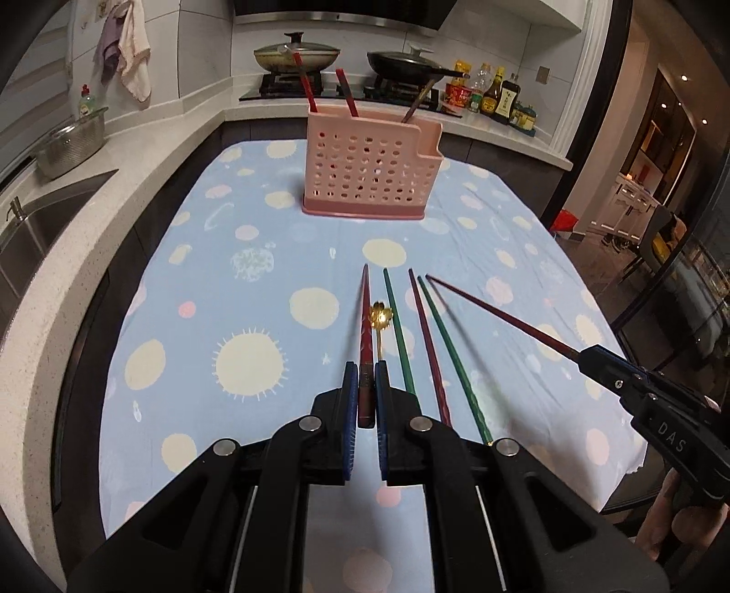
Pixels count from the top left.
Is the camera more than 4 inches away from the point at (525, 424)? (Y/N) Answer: Y
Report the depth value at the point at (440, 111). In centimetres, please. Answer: 79.5 centimetres
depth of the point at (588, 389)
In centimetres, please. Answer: 25.3 centimetres
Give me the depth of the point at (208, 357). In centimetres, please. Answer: 21.9 centimetres
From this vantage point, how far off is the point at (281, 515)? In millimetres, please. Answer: 44 millimetres
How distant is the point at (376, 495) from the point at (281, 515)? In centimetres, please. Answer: 16.6 centimetres
